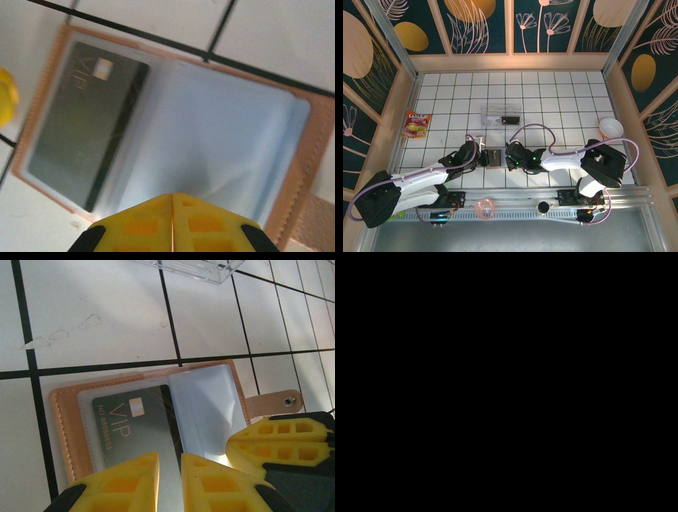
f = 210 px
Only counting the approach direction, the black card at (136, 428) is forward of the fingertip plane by 3.4 centimetres.
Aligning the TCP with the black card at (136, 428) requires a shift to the left.
